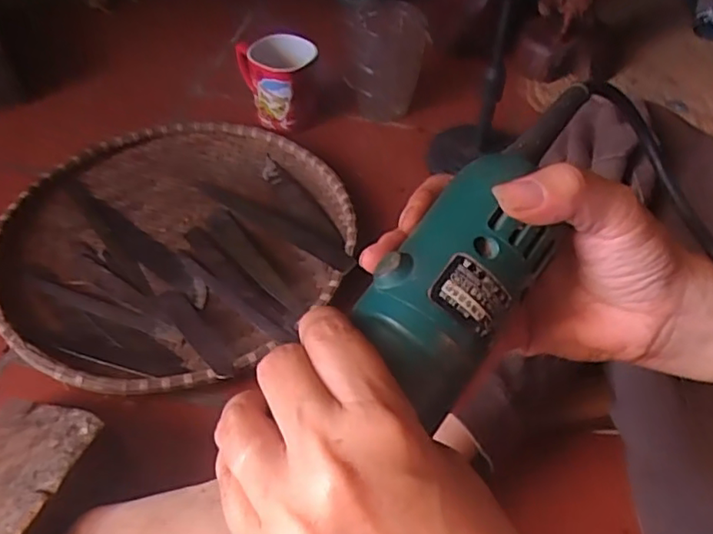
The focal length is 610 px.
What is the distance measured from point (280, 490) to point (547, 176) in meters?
0.141

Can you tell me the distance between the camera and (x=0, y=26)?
2.970 feet

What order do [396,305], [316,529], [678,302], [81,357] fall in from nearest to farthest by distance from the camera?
[316,529]
[396,305]
[678,302]
[81,357]

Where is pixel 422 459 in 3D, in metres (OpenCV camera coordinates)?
(0.019, 0.056, 0.178)

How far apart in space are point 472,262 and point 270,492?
0.104 meters

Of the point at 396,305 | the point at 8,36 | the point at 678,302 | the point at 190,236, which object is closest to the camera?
the point at 396,305

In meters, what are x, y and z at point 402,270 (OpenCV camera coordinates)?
(0.017, 0.001, 0.223)

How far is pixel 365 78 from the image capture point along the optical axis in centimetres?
72.9

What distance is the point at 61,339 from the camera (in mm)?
530

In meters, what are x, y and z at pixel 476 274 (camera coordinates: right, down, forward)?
(0.044, 0.003, 0.221)

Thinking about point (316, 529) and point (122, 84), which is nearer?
point (316, 529)

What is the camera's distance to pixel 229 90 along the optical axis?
99.1cm

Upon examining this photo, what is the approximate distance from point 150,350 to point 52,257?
166 mm

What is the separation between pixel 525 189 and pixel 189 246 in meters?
0.456

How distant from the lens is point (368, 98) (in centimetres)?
75.3

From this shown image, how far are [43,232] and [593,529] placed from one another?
22.38 inches

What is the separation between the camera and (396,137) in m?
0.805

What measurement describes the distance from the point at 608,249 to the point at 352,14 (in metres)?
0.878

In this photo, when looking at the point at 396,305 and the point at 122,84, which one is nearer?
the point at 396,305

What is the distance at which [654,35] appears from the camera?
2.916ft

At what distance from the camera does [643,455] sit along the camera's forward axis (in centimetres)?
39.6

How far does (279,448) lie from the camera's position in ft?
0.620

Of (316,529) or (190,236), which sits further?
(190,236)
